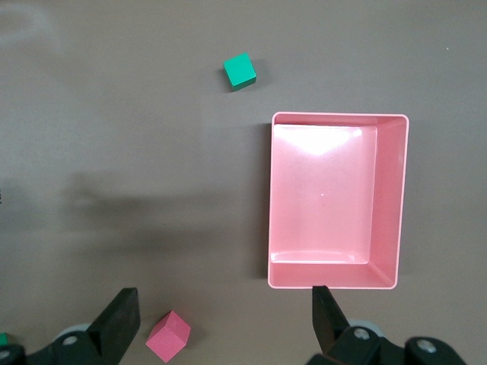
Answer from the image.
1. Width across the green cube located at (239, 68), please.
Approximately 5.0 cm
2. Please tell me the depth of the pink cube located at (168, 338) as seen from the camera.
Approximately 59.9 cm
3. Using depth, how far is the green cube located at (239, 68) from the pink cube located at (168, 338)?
Approximately 55.8 cm
